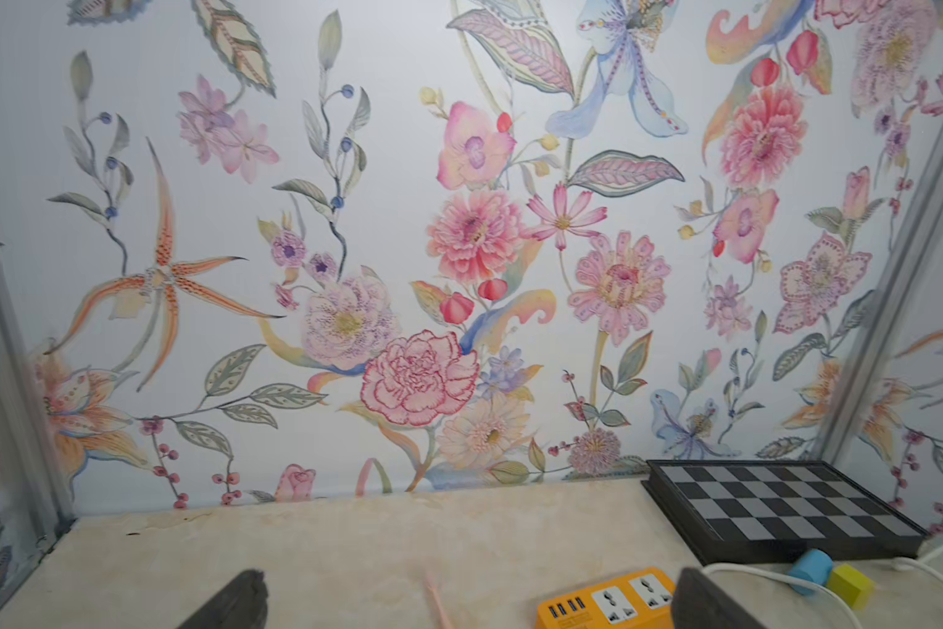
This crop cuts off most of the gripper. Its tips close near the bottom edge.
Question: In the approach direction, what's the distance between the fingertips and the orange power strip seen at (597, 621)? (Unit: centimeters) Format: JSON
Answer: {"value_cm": 18.3}

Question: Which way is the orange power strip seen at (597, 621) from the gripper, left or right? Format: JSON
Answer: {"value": "right"}

